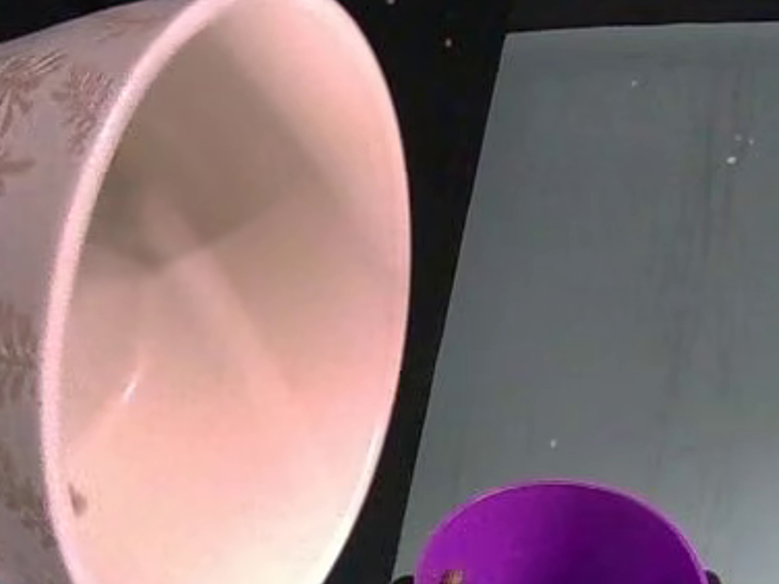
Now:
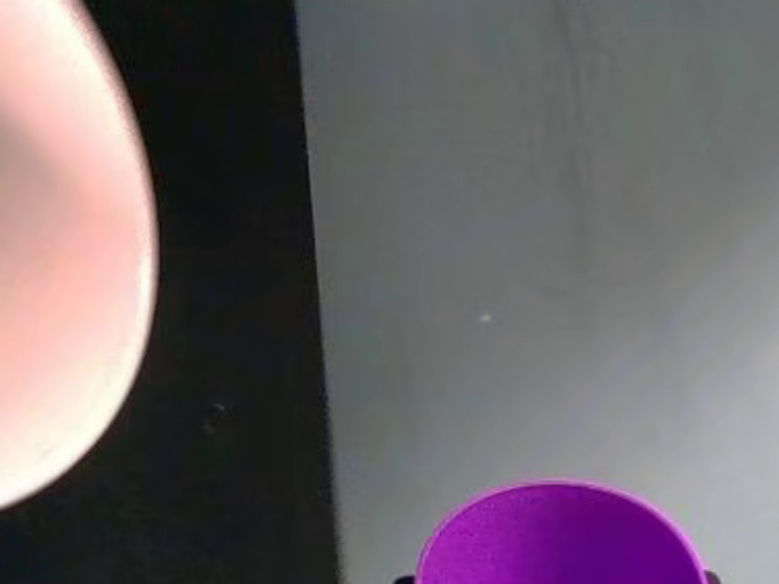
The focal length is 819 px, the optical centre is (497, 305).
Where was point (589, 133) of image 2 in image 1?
[705, 298]
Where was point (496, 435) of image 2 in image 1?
hidden
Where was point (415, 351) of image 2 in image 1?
[478, 451]
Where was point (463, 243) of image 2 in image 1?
[554, 363]
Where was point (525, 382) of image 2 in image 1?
hidden
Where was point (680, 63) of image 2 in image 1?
out of view
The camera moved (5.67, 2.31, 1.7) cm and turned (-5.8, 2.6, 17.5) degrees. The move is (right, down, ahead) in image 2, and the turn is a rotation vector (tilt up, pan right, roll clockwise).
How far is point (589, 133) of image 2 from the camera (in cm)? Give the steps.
In image 1: (705, 298)
Lens distortion: small
Without the rotation = (705, 298) rotated by (5.8, -2.6, -17.5) degrees = (644, 160)
Shift in x = 644 - 589 = 55 px
Pixels from centre = 644 - 497 = 147 px
Depth = (focal length * move right - pixels from centre * move ahead) / shift = (819 * 5.67 - 147 * 1.7) / 55 = (4643.73 - 249.9) / 55 = 4393.83 / 55 = 79.9 cm
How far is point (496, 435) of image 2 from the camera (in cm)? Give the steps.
In image 1: hidden, so can't triangulate
Estimated depth ≈ 76.5 cm
